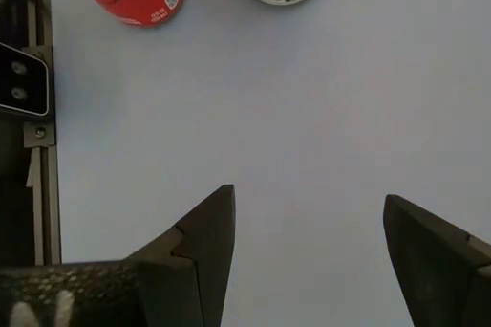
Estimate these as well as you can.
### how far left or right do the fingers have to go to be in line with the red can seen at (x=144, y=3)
About 10.8 centimeters left.

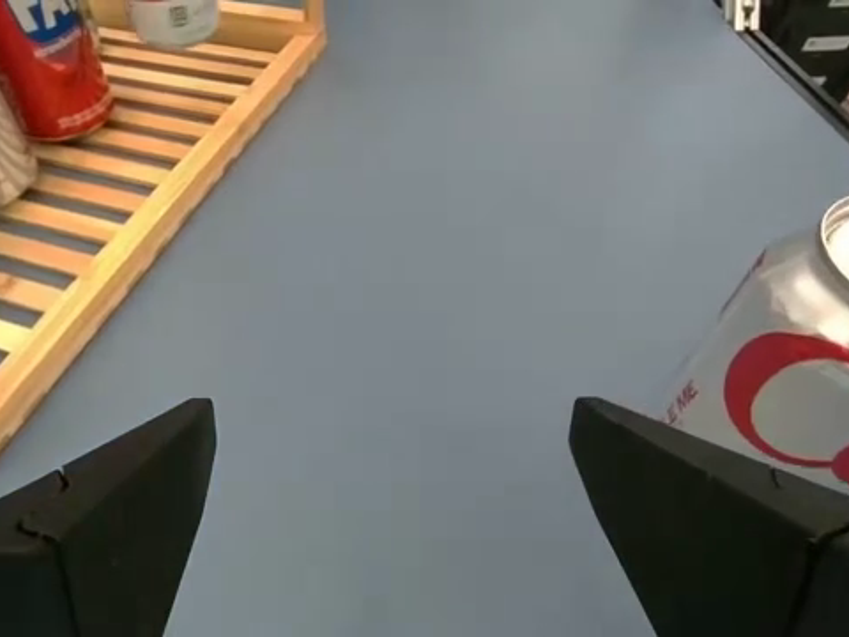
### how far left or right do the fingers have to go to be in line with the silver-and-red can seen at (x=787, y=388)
About 10.6 centimeters right.

